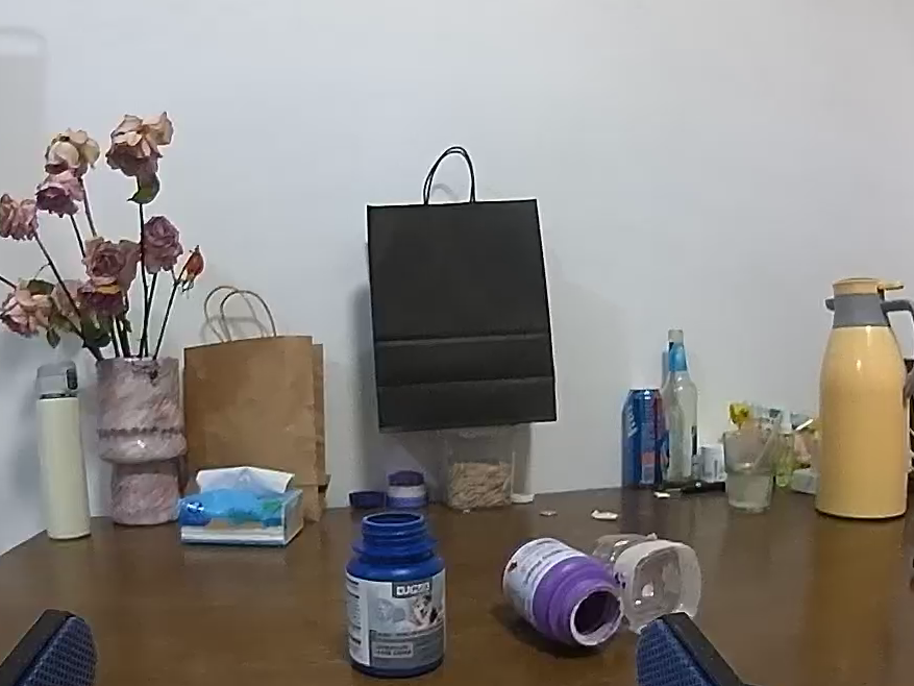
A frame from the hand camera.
In the real world, how wide is the blue bottle at pixel (395,597)? Roughly is fine.
Answer:
0.06 m
Which of the purple bottle at pixel (559,593) and the tissue box is at the front, depth-wise?
Answer:
the purple bottle
From the flower vase at pixel (142,443), how far is the cup at pixel (653,585)? Roughly is fine.
Answer:
0.68 m
Figure out the length of the blue bottle at pixel (395,597). Roughly is fine.
Answer:
0.11 m
